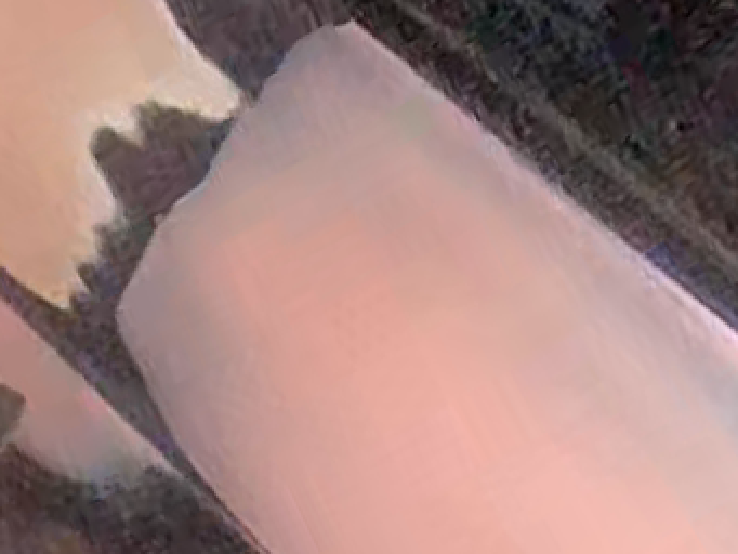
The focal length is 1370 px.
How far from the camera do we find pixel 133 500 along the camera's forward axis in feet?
1.352

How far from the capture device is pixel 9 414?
33.5cm

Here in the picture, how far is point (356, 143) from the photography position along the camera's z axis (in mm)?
279

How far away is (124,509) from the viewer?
41.6cm

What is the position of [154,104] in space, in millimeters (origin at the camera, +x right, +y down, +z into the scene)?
(-49, -39, 308)

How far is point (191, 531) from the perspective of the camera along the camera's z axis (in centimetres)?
40.6

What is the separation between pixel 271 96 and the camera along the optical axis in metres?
0.288

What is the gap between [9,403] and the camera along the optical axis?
0.334m

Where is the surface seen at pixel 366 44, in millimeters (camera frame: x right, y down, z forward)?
(-1, -45, 272)

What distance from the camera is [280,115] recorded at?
288 mm

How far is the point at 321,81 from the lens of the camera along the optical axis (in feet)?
0.918

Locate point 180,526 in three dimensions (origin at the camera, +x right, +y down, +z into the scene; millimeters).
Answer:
(-57, 76, 410)
